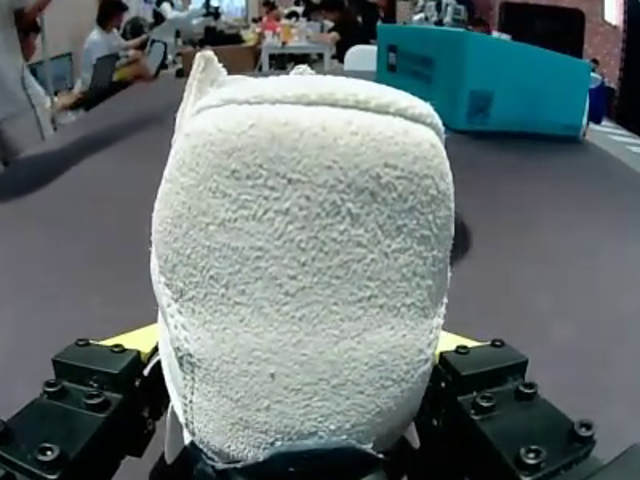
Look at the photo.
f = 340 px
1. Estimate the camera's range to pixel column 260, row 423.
It's about 6.6 cm away.
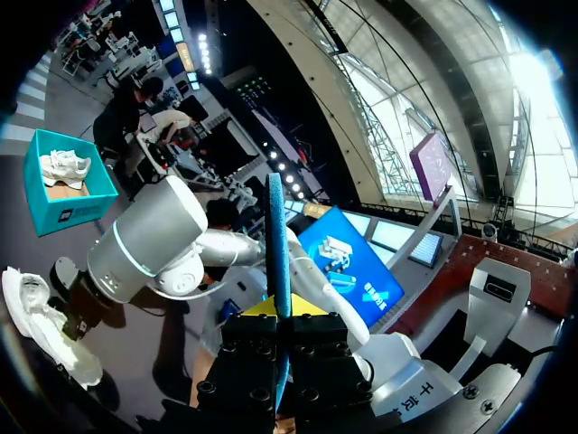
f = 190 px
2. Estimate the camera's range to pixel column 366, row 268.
It's about 148.4 cm away.
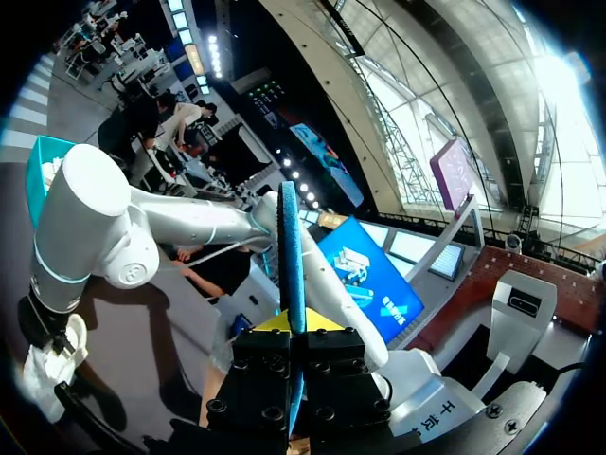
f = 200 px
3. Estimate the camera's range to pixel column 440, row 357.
It's about 140.6 cm away.
